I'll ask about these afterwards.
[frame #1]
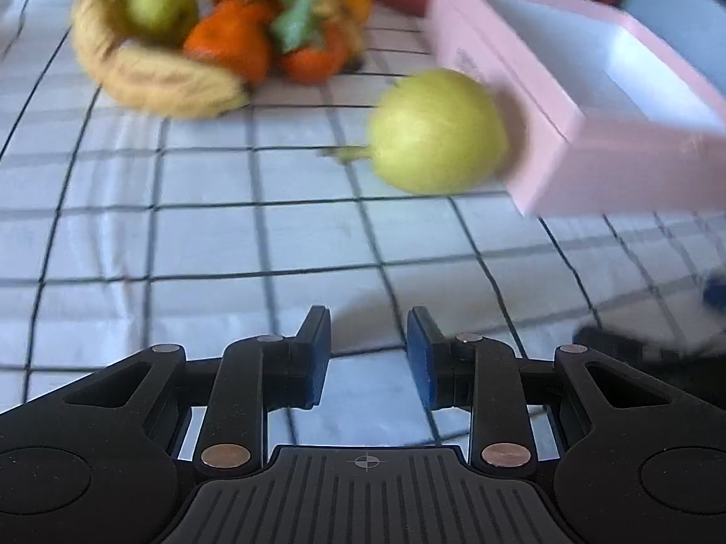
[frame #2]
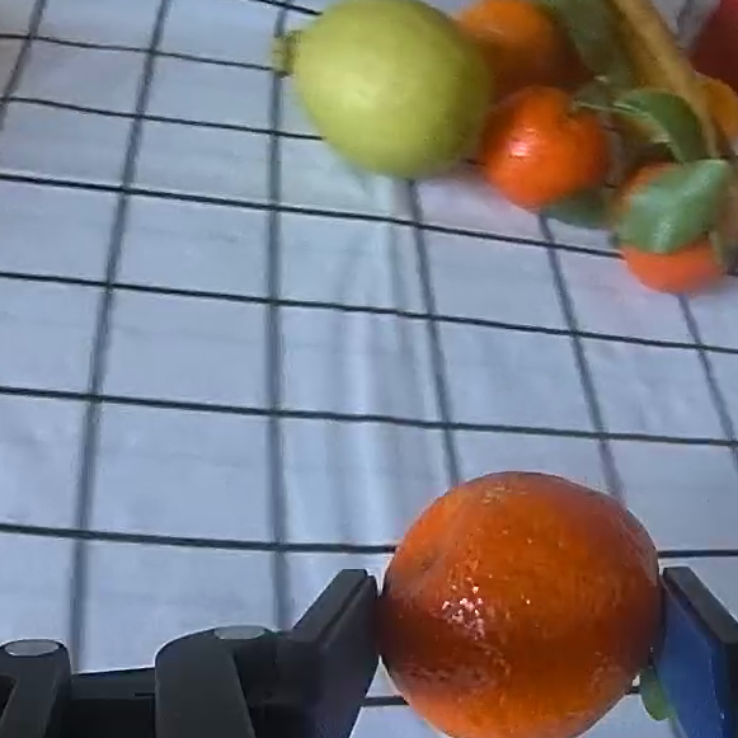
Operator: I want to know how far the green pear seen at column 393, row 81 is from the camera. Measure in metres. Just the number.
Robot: 0.278
